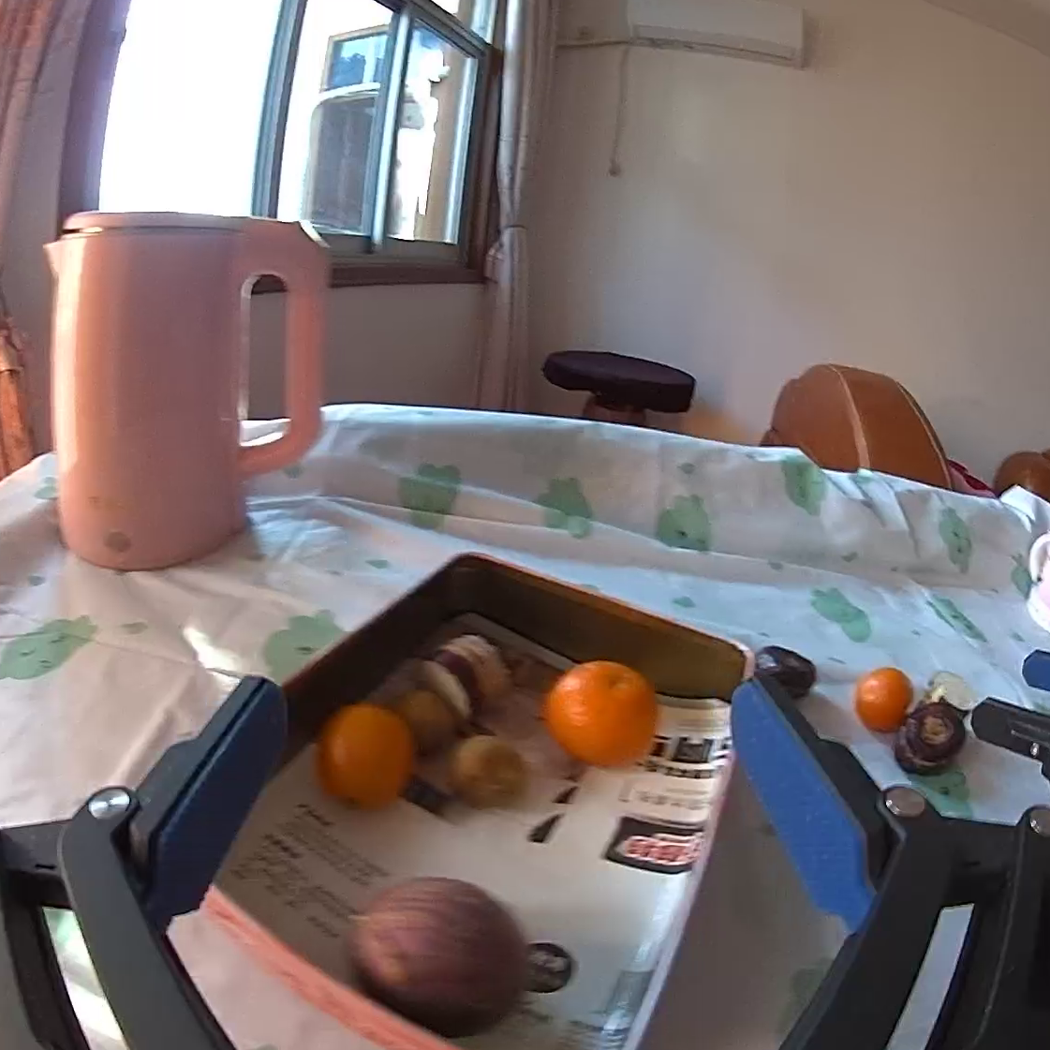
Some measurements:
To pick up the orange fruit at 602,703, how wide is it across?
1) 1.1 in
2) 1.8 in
2
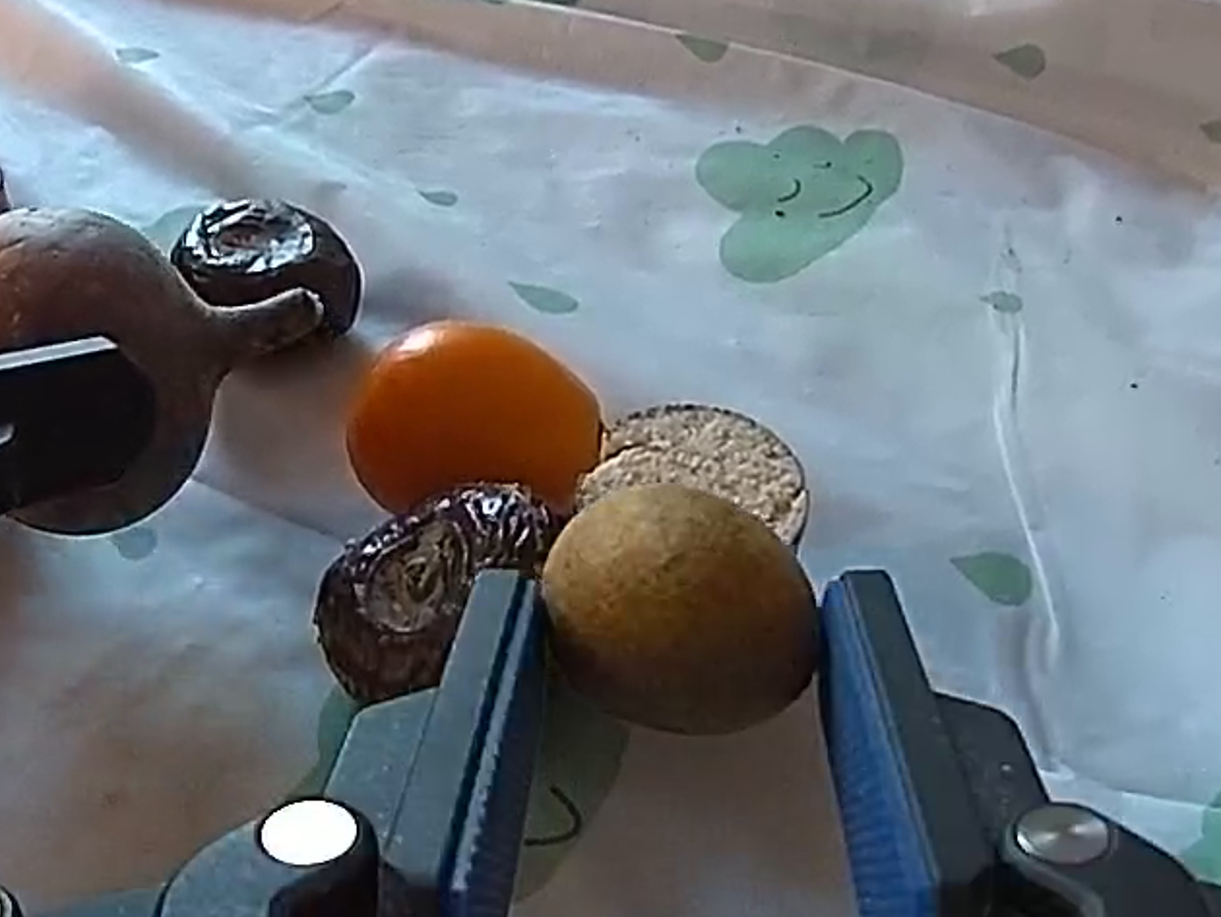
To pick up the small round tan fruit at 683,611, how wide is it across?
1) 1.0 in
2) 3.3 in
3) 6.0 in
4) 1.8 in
1
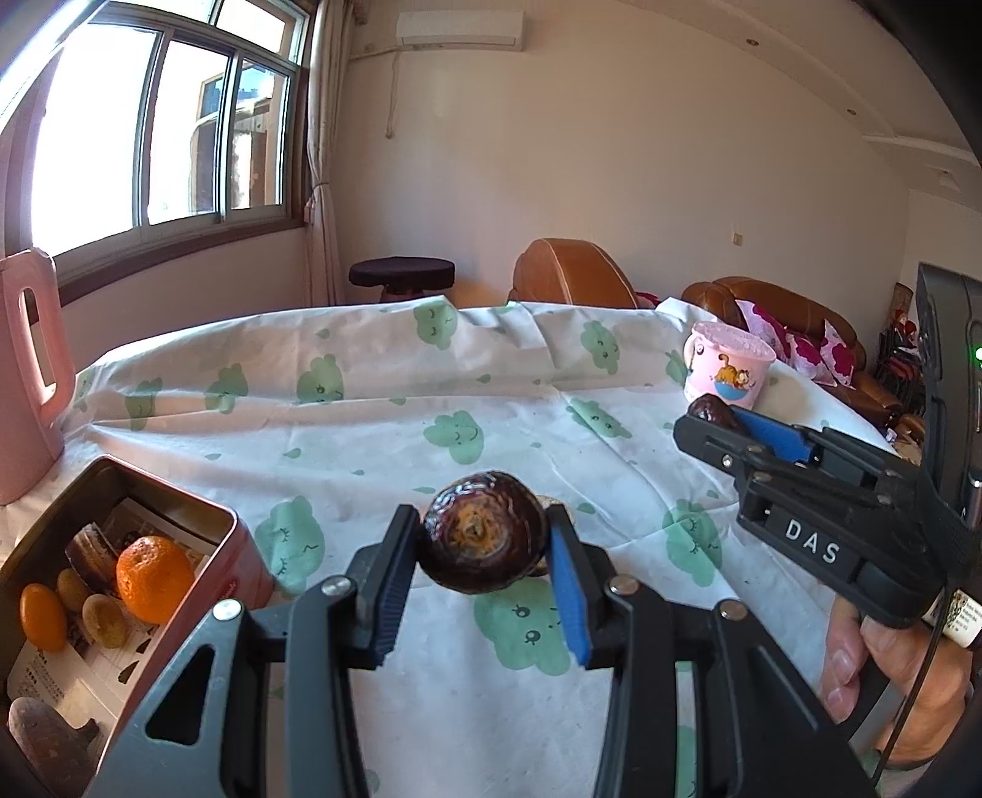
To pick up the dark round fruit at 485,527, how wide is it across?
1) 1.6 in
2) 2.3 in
1
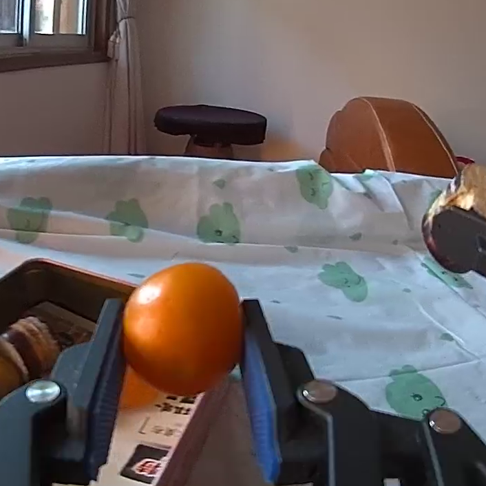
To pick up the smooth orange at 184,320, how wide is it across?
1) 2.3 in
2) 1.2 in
2
